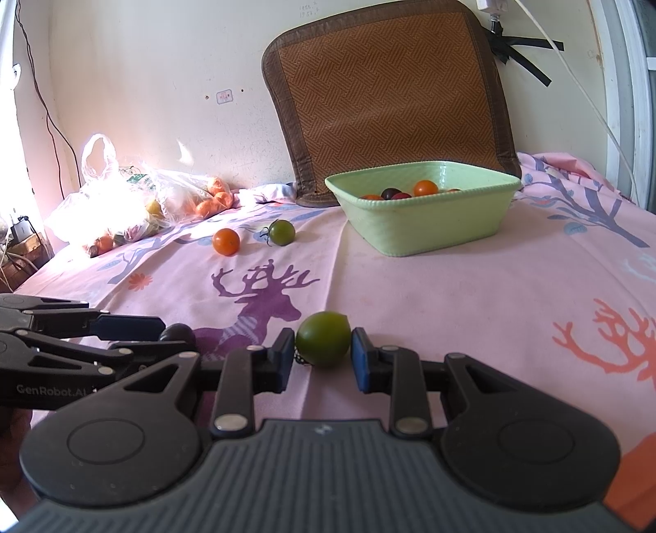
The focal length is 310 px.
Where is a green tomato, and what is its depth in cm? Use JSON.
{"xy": [324, 338], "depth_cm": 13.5}
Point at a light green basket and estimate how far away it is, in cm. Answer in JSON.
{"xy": [427, 222], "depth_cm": 22.6}
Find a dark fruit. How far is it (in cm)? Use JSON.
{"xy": [177, 333], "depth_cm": 16.5}
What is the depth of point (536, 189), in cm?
36.7
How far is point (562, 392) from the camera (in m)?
0.104
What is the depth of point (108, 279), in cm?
32.3
